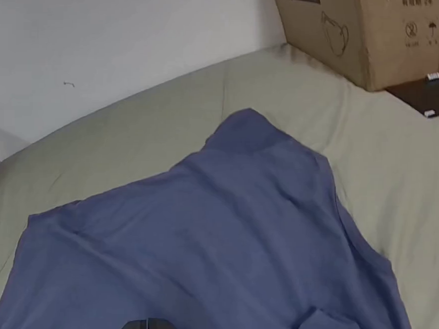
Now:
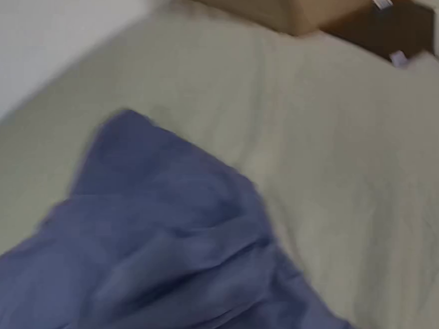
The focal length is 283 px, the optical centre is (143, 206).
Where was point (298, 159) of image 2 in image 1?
[354, 156]
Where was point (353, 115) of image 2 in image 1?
[392, 141]
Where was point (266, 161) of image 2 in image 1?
[334, 155]
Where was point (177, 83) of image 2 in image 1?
[281, 103]
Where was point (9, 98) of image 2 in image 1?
[128, 87]
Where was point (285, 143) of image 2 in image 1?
[347, 148]
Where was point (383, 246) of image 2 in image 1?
[397, 205]
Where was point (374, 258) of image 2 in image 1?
[391, 209]
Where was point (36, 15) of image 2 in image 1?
[169, 26]
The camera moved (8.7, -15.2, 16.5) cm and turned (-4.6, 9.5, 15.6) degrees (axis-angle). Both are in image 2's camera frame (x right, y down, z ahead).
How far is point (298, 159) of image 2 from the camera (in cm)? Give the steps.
Same point in image 1: (354, 156)
Lens distortion: too large to triangulate
Depth ≈ 26.9 cm
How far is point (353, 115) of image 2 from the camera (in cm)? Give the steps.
Same point in image 1: (392, 141)
Lens distortion: too large to triangulate
Depth ≈ 25.8 cm
